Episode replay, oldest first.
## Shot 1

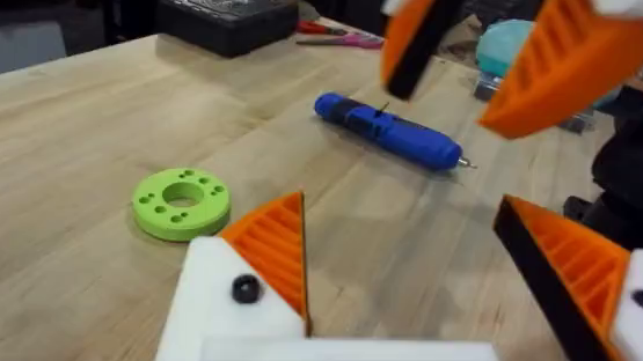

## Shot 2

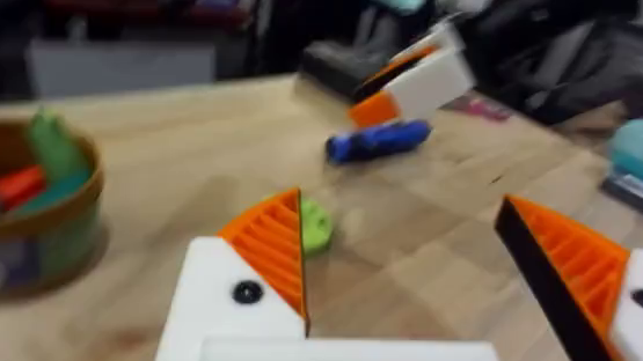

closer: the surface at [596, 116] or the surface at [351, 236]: The surface at [351, 236].
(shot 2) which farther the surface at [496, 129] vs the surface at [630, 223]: The surface at [496, 129].
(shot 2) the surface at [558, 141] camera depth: 896mm.
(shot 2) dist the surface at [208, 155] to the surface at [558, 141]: 725mm.
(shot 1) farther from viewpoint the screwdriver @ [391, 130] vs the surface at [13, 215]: The screwdriver @ [391, 130].
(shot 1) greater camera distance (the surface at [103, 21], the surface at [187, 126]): The surface at [103, 21].
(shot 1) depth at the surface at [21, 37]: 1301mm.
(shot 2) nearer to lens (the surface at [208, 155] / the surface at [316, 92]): The surface at [208, 155].
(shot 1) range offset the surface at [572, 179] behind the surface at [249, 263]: 453mm.
